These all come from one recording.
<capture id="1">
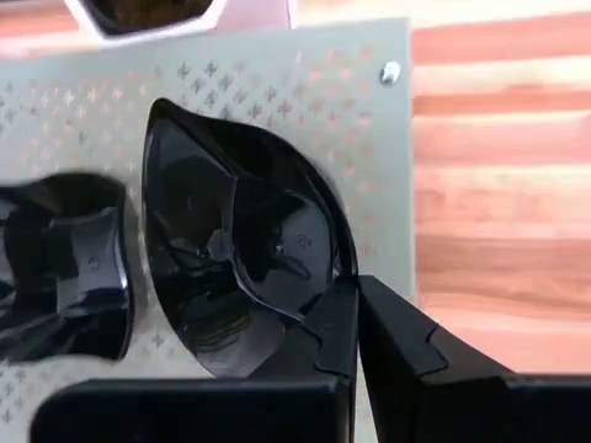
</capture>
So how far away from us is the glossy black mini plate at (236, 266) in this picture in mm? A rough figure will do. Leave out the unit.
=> 135
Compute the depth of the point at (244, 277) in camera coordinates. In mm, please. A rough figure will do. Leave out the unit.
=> 134
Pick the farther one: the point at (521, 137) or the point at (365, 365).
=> point at (521, 137)
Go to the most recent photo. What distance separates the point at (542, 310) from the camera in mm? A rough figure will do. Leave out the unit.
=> 302
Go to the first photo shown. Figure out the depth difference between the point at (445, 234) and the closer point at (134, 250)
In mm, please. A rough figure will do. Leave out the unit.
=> 106
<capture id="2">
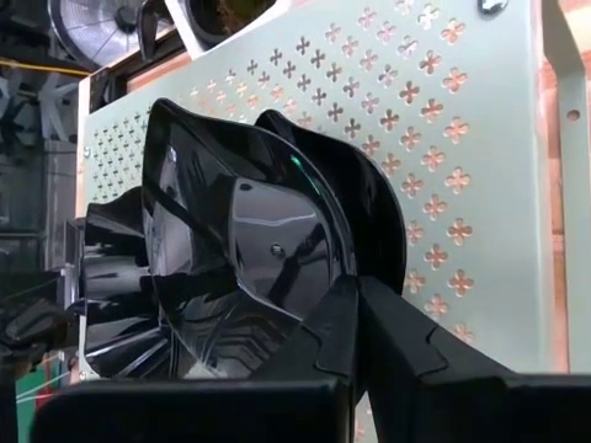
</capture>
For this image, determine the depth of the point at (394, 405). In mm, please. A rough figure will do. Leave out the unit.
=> 69
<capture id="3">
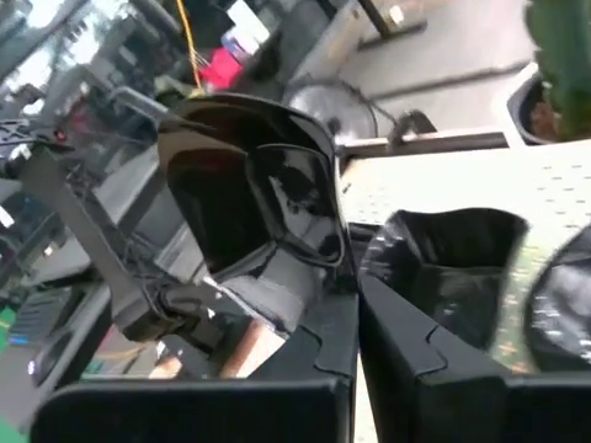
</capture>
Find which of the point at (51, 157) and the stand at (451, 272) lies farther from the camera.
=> point at (51, 157)
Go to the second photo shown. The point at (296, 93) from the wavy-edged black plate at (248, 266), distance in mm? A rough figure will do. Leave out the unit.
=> 80
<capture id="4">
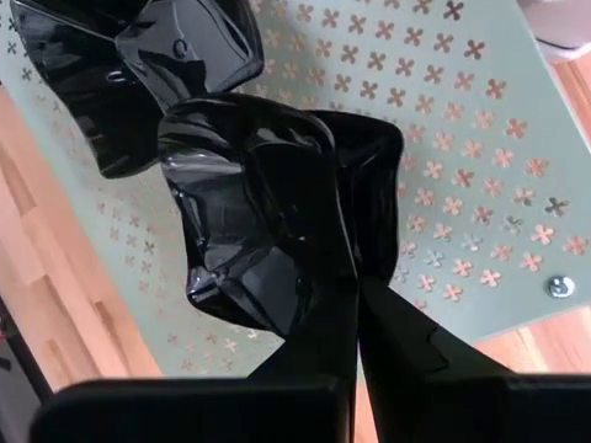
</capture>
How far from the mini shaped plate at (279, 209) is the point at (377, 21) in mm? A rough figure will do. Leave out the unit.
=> 87
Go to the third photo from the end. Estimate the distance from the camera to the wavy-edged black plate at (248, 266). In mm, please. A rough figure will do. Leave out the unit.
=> 133
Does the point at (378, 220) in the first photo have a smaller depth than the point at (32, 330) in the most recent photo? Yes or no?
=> Yes.
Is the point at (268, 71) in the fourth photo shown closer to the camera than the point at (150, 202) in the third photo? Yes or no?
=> Yes.
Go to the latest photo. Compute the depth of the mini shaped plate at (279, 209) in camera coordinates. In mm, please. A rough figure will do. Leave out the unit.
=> 119
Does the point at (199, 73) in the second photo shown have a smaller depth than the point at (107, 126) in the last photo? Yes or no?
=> No.
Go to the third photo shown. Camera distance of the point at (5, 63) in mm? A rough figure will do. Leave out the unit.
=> 3239
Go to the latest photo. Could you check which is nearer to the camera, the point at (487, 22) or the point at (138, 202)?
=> point at (487, 22)
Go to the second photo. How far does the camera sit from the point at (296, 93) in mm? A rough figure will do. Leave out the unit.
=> 170
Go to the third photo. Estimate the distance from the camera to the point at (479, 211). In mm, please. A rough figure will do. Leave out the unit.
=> 197
